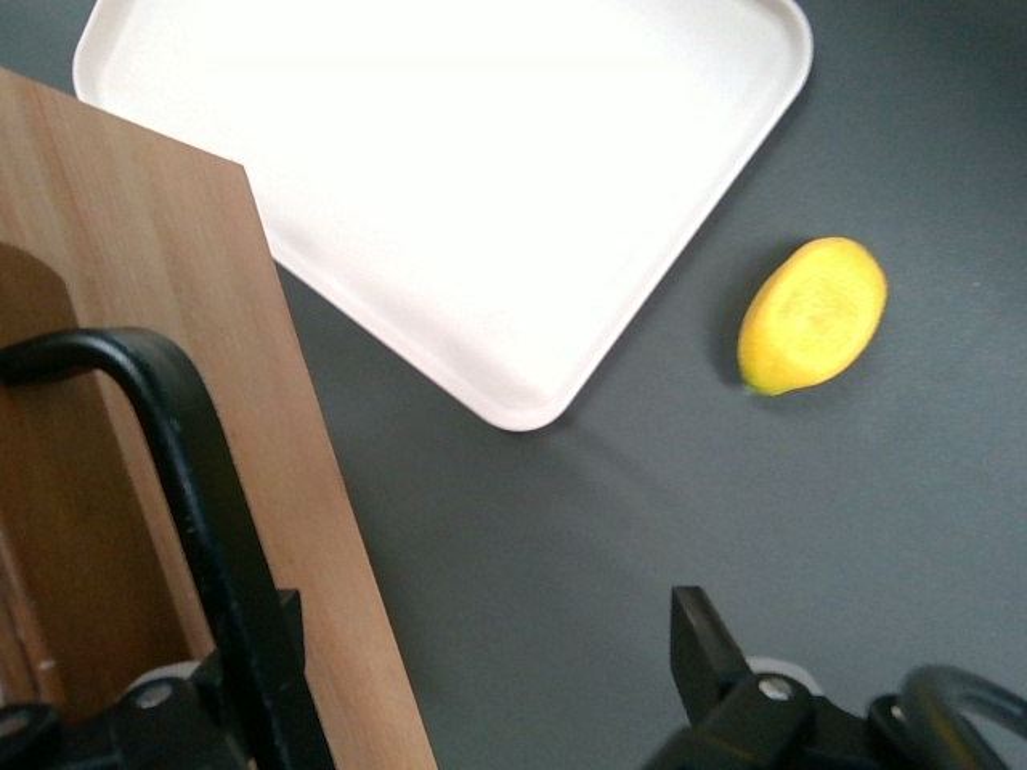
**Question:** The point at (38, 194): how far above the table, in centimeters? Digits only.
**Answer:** 23.5

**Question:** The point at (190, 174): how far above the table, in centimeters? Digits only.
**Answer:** 18.0

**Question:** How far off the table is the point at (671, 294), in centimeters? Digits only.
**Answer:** 0.0

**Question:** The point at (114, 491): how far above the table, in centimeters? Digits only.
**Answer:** 24.4

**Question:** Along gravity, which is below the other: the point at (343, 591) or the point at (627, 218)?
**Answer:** point at (627, 218)

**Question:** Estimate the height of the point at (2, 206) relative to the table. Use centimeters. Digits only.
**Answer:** 24.4

